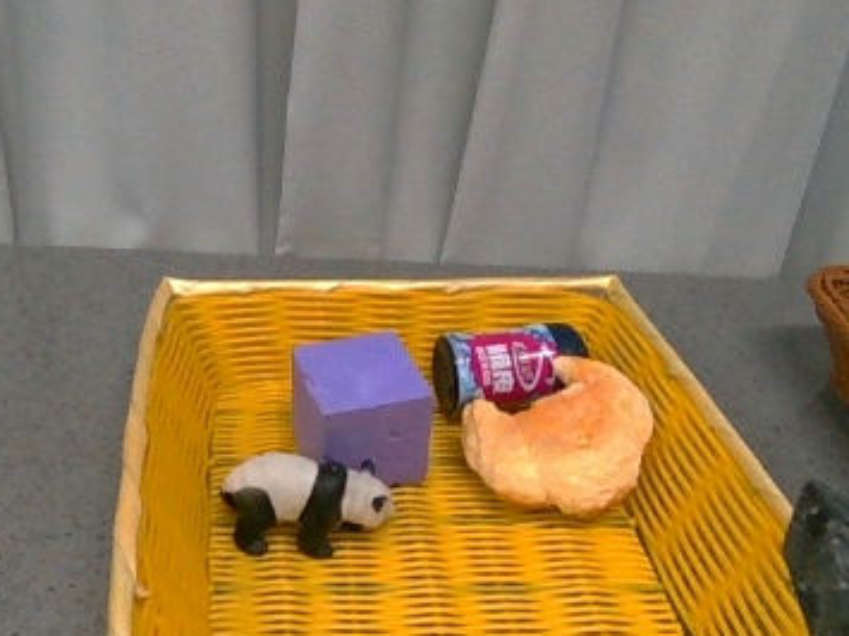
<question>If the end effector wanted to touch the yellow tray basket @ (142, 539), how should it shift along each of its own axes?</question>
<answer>left by 70 mm; down by 194 mm; forward by 212 mm</answer>
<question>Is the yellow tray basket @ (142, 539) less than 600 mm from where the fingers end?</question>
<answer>yes</answer>
